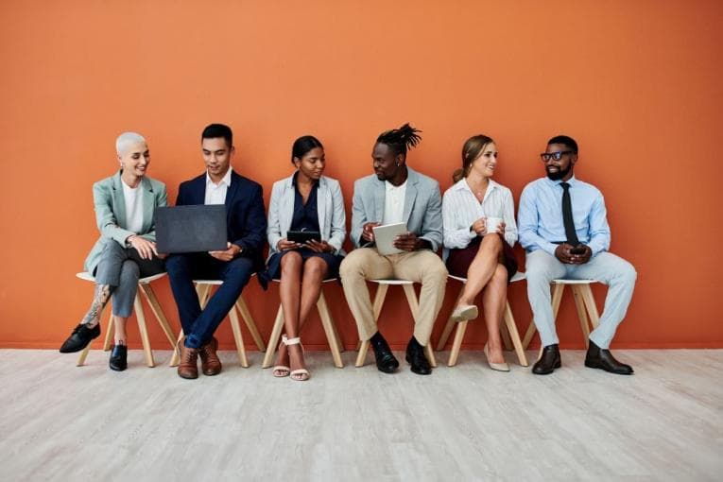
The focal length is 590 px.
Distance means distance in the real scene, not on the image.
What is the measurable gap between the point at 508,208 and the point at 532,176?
44cm

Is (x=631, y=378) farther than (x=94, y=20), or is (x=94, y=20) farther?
(x=94, y=20)

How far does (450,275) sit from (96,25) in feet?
9.90

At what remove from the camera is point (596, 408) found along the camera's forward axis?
113 inches

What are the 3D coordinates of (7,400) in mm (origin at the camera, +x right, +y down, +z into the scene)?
(-1819, 817, 3006)

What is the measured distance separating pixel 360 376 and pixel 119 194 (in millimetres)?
1948

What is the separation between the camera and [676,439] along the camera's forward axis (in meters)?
2.45

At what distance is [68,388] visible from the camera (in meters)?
3.21

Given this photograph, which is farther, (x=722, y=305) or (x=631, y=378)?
(x=722, y=305)

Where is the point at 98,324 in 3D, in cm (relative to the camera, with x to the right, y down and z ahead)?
(-158, 50, 353)

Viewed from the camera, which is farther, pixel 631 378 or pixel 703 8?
pixel 703 8

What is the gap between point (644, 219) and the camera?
4.21 meters

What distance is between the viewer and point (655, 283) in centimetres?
422

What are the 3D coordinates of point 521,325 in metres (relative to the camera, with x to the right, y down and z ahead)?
(1.15, 0.61, 4.21)

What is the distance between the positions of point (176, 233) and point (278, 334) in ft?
2.88

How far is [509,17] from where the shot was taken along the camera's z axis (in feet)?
13.6

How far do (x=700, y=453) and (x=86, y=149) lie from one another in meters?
4.05

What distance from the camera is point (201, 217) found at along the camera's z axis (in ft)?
11.6

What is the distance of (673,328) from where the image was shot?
13.8 feet

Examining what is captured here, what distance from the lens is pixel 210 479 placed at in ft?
6.87

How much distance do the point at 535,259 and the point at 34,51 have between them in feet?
12.3
